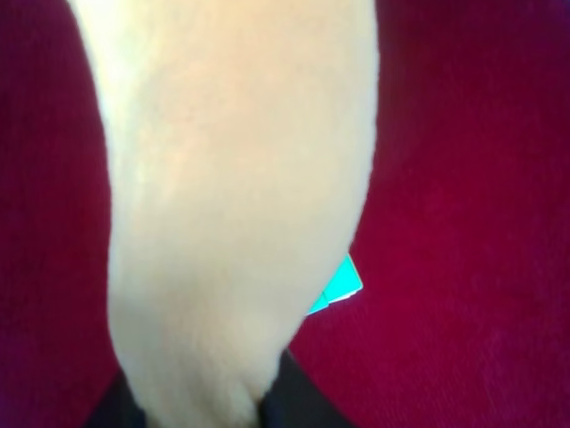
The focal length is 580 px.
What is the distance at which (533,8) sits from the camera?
330mm

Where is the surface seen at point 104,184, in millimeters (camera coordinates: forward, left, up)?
(332, 102, 16)

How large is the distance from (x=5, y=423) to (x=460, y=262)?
26.7cm

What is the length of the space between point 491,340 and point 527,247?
0.055 metres

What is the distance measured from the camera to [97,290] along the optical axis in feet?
1.071

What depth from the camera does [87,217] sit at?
33.1 centimetres

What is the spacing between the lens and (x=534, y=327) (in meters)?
0.315

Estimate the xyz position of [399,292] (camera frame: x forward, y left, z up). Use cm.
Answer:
(31.9, -6.4, -4.3)

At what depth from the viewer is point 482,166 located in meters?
0.324

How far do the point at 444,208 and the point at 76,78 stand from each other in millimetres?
223

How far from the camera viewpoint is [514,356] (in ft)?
1.031

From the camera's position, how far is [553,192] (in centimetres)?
32.1

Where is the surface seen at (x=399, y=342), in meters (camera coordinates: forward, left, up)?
(0.317, -0.063, -0.071)

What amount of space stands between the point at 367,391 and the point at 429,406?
0.034 m

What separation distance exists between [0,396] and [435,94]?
29.6 cm

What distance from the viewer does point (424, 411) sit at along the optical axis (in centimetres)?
31.3

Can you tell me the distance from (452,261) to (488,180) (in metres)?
0.050

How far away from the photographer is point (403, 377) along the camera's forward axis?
316 millimetres
